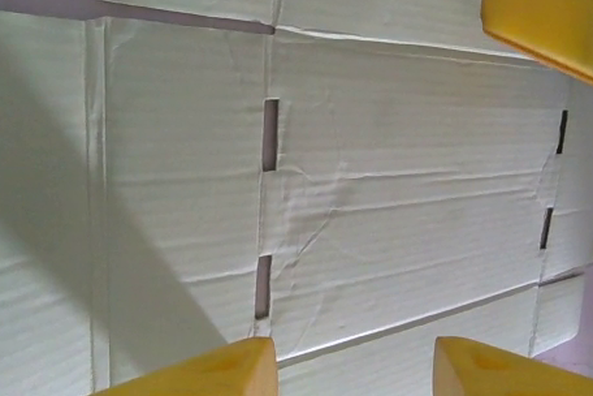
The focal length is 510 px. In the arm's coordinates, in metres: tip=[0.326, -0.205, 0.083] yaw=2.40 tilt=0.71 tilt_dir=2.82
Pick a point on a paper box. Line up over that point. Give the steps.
Paper box: at (395, 196)
Where the gripper would land: (213, 266)
Error right in the picture ≈ 0.067 m
Error up in the picture ≈ 0.010 m
Picture right, in the arm's axes = (cos(yaw), sin(yaw)) = (cos(2.40), sin(2.40)) = (-0.737, 0.675)
Picture up, in the arm's axes = (-sin(yaw), cos(yaw)) = (-0.675, -0.737)
Move = error right · picture right + error up · picture up = 0.067 · (-0.737, 0.675) + 0.010 · (-0.675, -0.737) = (-0.056, 0.038) m
Goal = tip + move = (0.326, -0.205) + (-0.056, 0.038) = (0.270, -0.167) m
Length of the move = √((-0.056)² + 0.038²) = 0.068 m
Lined up before the move (within 0.02 m)? 0.068 ≥ 0.02, so no
